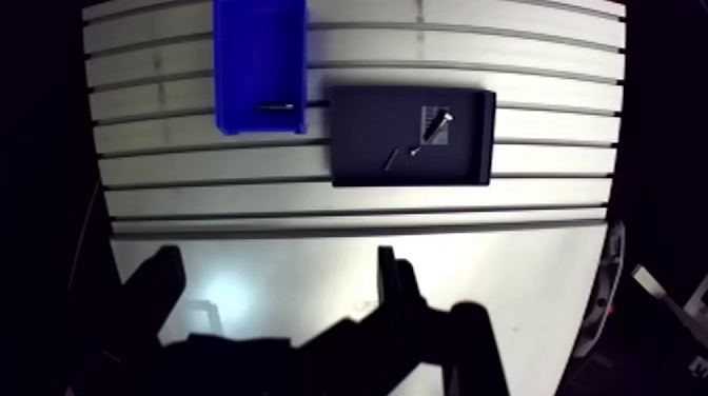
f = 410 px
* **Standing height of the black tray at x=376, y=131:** 1 inch
